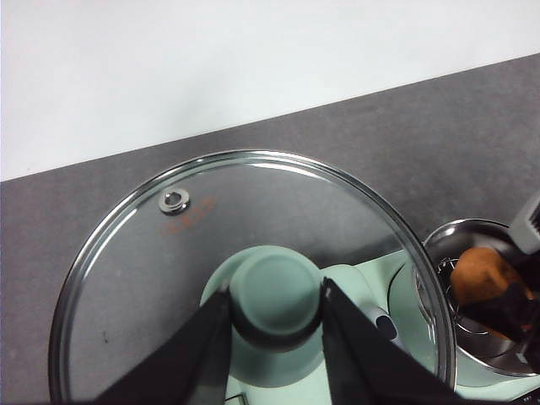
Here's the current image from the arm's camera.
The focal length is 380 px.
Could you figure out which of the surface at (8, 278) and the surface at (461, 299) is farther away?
The surface at (8, 278)
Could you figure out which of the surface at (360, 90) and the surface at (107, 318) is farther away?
The surface at (360, 90)
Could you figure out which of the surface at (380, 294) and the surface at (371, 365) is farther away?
The surface at (380, 294)
